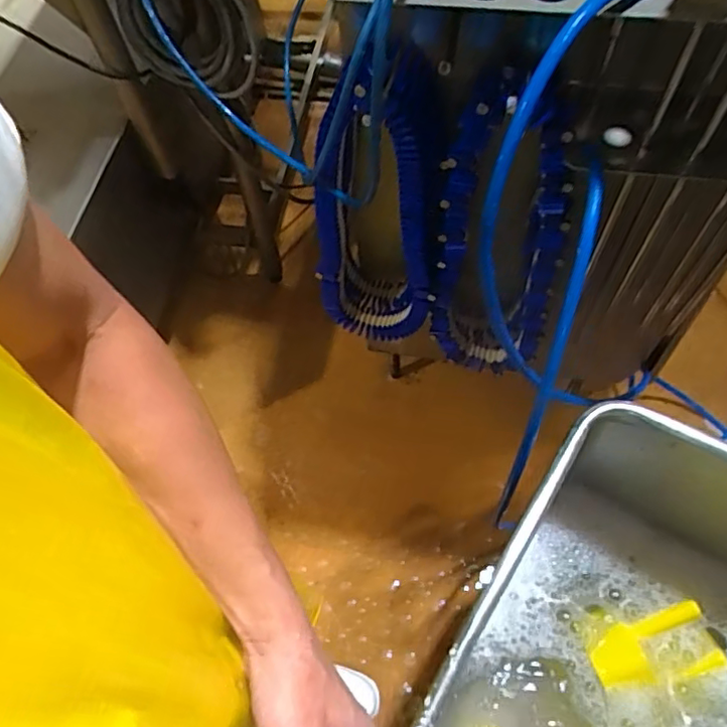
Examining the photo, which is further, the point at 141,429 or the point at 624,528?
the point at 624,528

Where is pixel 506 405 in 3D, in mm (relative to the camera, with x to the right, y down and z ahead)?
(332, 97, 1378)

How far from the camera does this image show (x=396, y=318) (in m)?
0.98

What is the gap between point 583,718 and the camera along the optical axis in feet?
2.62

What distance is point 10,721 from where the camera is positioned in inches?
7.51

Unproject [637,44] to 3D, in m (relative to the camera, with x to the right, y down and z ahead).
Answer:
(0.263, -0.306, 0.572)

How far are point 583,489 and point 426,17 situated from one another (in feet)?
2.32

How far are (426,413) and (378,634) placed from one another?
49.1cm

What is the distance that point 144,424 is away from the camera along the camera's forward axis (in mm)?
365

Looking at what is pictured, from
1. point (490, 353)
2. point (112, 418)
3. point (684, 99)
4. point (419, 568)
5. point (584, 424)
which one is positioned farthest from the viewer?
point (419, 568)

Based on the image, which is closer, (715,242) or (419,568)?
(715,242)

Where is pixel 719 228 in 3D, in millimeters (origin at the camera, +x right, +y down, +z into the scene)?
(413, -157, 693)

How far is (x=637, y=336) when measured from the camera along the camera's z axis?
992mm

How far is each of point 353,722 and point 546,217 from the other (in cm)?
57.4

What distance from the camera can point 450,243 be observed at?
2.545 ft

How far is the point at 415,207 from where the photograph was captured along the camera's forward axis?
734 millimetres

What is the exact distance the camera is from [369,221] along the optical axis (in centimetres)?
88.7

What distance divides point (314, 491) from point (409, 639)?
1.211 ft

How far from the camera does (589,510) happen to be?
922mm

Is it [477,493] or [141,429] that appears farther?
[477,493]

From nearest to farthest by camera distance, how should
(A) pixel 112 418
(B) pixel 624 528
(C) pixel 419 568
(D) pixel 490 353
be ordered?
(A) pixel 112 418 → (B) pixel 624 528 → (D) pixel 490 353 → (C) pixel 419 568

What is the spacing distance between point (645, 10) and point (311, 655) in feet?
1.74

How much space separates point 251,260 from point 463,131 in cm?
104.3
